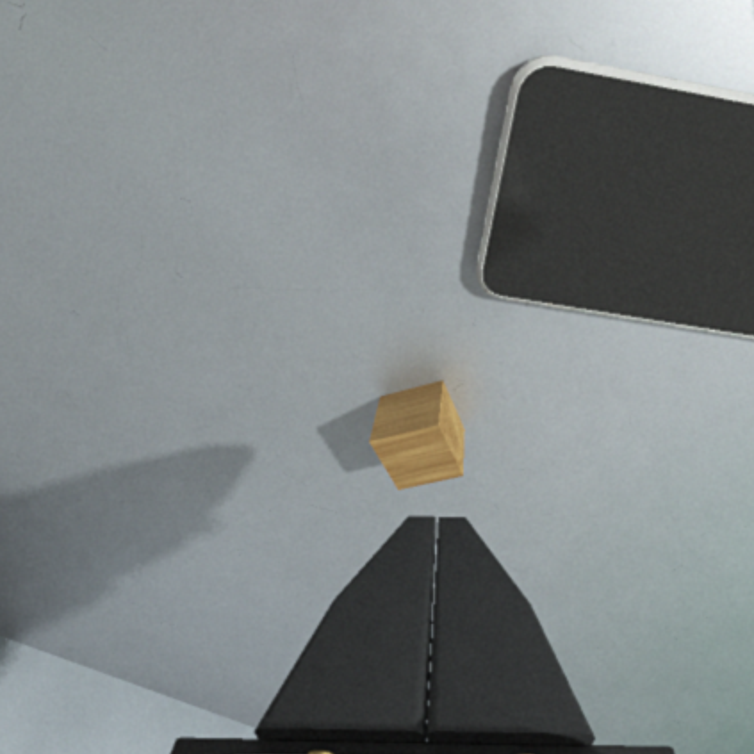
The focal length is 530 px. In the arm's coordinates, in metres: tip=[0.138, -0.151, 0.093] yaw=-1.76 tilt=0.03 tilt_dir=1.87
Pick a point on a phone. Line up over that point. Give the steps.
Phone: at (713, 207)
Spot straight below the gripper: (451, 344)
Offset right in the image ≈ 0.084 m
Offset up in the image ≈ 0.060 m
Image right, in the arm's axes = (cos(yaw), sin(yaw)) = (cos(-1.76), sin(-1.76)) = (-0.188, -0.982)
Image up, in the arm's axes = (-sin(yaw), cos(yaw)) = (0.982, -0.188)
Move = offset right × image right + offset up × image up = 0.084 × (-0.188, -0.982) + 0.060 × (0.982, -0.188) = (0.043, -0.094) m
Target = tip + move = (0.138, -0.151) + (0.043, -0.094) = (0.181, -0.245) m
Length of the move = √(0.043² + (-0.094)²) = 0.103 m
Lined up already (within 0.02 m)? 0.103 ≥ 0.02, so no
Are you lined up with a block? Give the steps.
Block: at (419, 435)
Spot straight below the gripper: (451, 344)
Offset right in the image ≈ -0.011 m
Offset up in the image ≈ -0.024 m
Image right, in the arm's axes = (cos(yaw), sin(yaw)) = (cos(-1.76), sin(-1.76)) = (-0.188, -0.982)
Image up, in the arm's axes = (-sin(yaw), cos(yaw)) = (0.982, -0.188)
Move = offset right × image right + offset up × image up = -0.011 × (-0.188, -0.982) + (-0.024) × (0.982, -0.188) = (-0.021, 0.015) m
Target = tip + move = (0.138, -0.151) + (-0.021, 0.015) = (0.117, -0.136) m
Length of the move = √((-0.021)² + 0.015²) = 0.026 m
Lined up (within 0.02 m)? 0.026 ≥ 0.02, so no
